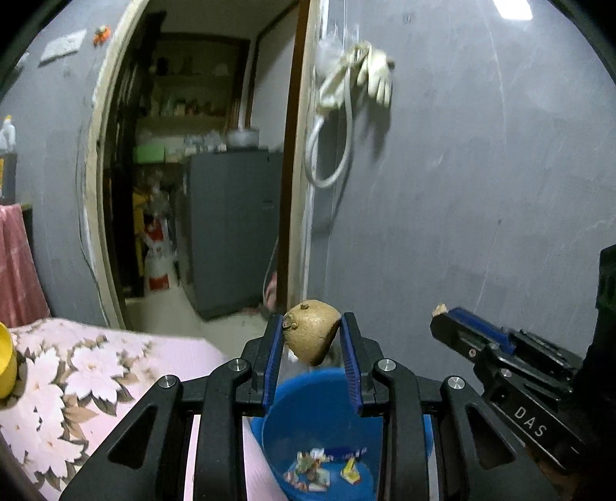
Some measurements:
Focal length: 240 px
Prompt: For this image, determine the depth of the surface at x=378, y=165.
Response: About 68.2 cm

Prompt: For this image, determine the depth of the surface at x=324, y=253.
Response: About 94.2 cm

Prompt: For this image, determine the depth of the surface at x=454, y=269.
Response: About 53.2 cm

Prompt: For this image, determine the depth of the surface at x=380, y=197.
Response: About 70.2 cm

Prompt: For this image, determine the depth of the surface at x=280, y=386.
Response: About 35.6 cm

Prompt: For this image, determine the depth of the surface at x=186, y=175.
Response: About 91.4 cm

